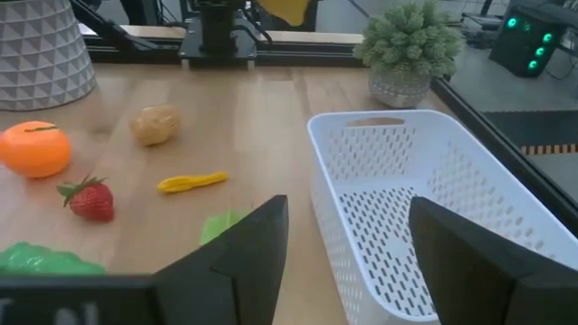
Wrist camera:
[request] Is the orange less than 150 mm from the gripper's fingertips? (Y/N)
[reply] N.
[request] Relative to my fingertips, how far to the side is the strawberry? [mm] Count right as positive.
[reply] -207
